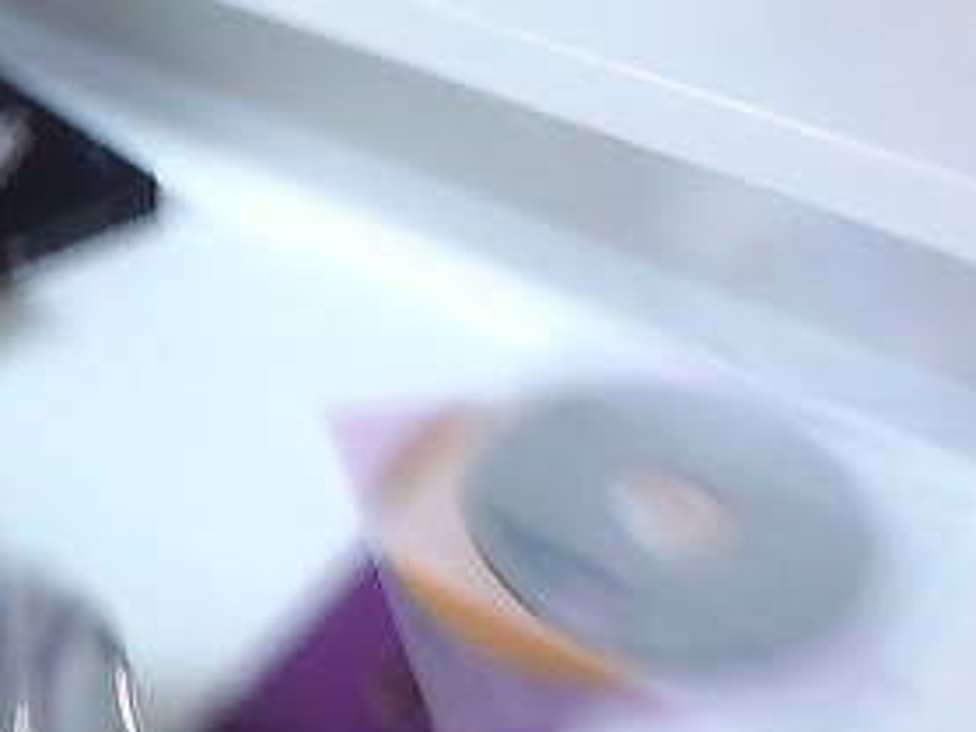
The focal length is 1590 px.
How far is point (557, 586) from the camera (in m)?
0.443
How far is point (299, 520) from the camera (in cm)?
46.4
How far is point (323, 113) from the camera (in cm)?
55.5
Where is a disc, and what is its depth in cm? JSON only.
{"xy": [662, 520], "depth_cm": 46.2}
